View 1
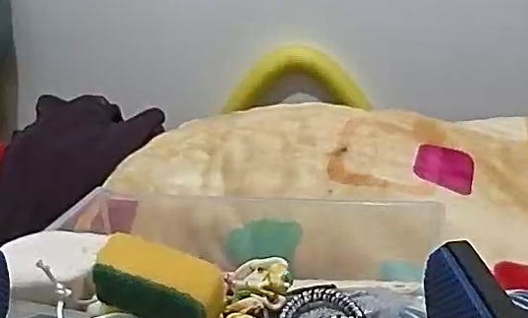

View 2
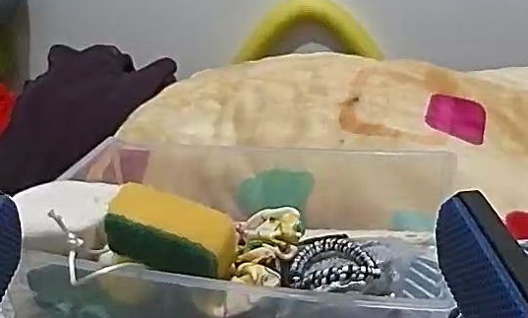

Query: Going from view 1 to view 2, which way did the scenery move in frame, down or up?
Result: up
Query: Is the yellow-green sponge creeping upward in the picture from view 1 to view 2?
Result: yes
